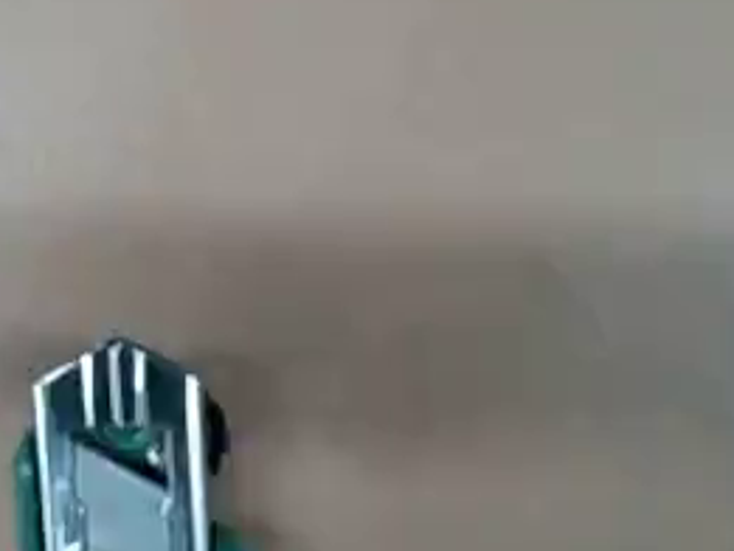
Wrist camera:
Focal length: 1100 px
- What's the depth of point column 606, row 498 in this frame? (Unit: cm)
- approximately 15.9 cm
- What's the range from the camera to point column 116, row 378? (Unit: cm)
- approximately 12.9 cm
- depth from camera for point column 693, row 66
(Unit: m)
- approximately 0.157 m
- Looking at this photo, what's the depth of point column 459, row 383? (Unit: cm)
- approximately 15.5 cm
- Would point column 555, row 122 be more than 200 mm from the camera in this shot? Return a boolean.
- false
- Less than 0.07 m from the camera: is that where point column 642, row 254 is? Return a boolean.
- false
